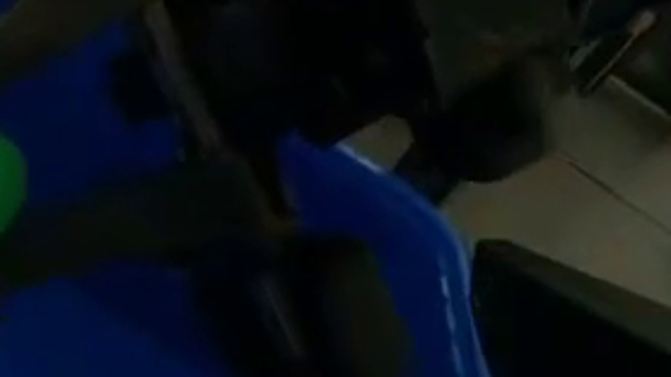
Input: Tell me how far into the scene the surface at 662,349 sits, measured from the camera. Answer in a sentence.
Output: The surface at 662,349 lies at roughly 82 mm from the camera.
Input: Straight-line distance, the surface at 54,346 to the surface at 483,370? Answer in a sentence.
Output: distance from the surface at 54,346 to the surface at 483,370 is roughly 262 mm
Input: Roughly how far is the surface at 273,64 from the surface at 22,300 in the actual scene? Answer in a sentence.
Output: The real-world distance between the surface at 273,64 and the surface at 22,300 is approximately 376 mm.
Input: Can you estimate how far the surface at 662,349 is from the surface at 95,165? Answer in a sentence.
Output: The surface at 95,165 and the surface at 662,349 sit about 426 mm from each other.
